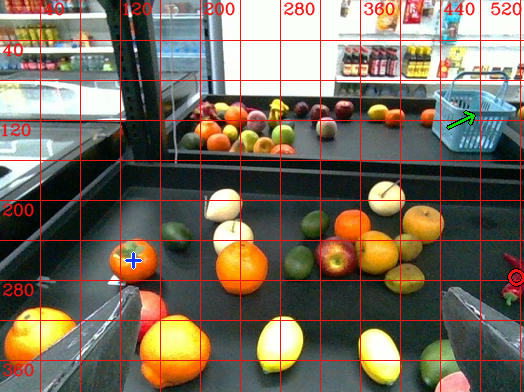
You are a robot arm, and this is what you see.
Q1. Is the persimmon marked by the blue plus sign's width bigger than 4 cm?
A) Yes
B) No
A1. A

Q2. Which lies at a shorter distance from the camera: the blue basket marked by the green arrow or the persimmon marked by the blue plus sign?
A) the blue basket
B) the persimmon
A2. B

